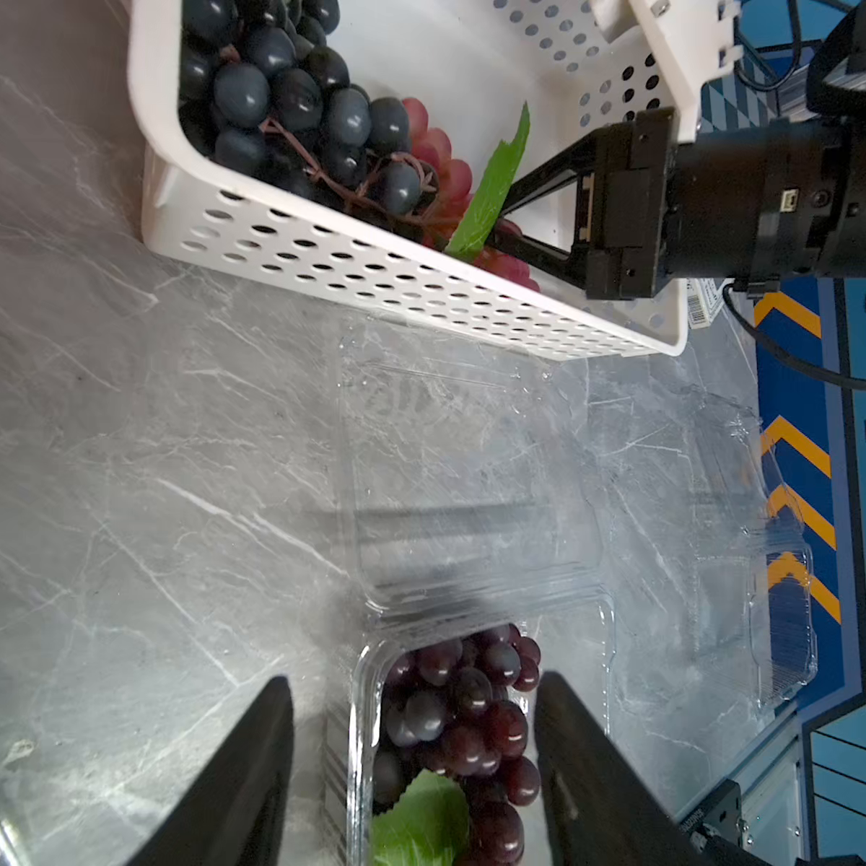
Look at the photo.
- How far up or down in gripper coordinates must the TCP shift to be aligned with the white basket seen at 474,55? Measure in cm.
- 14.6 cm up
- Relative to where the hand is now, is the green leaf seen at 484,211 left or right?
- right
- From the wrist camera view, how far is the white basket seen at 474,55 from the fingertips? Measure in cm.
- 34.7 cm
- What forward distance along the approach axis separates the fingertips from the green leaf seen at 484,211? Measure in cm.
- 17.0 cm
